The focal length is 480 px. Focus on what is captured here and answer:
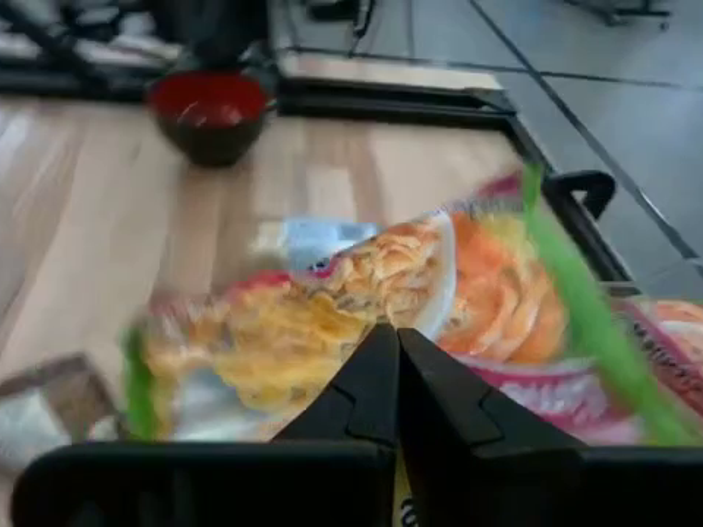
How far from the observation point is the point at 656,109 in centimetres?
295.6

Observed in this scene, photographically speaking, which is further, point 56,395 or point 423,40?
point 423,40

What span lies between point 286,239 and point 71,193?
0.750 ft

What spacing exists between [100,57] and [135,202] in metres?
0.265

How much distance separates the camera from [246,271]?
1.320 ft

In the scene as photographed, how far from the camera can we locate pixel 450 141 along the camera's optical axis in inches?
23.86

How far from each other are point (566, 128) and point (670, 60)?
5.938 ft

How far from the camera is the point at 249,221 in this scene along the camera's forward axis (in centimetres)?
44.6

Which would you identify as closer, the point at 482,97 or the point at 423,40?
the point at 482,97

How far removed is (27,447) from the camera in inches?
10.17

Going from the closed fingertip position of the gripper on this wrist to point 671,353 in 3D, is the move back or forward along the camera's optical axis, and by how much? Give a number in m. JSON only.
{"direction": "forward", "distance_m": 0.143}

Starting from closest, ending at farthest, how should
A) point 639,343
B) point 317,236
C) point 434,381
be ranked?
point 434,381 < point 639,343 < point 317,236

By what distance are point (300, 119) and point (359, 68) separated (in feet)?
0.530

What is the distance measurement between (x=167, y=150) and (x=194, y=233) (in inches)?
5.31

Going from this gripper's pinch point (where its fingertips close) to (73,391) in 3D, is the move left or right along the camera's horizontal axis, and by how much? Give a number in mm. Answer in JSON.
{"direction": "left", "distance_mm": 186}

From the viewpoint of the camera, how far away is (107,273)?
0.379 meters

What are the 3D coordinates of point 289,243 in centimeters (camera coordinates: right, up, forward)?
(-4.6, 1.5, 35.6)

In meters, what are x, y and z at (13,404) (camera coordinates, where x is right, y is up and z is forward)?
(-0.202, -0.085, 0.283)

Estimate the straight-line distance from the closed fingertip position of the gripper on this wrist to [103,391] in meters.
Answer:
0.266

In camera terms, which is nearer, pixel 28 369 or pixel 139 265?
pixel 28 369

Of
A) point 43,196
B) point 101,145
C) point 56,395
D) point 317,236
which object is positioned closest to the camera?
point 56,395

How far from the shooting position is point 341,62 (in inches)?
27.52

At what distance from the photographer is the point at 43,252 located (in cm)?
38.4

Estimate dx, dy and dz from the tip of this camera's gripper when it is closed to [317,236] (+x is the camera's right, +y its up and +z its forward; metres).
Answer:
(-0.037, 0.039, 0.253)

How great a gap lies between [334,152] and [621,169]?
2.299 metres

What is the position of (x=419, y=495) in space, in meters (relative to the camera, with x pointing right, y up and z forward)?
(0.012, -0.040, 0.082)

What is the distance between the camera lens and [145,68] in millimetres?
581
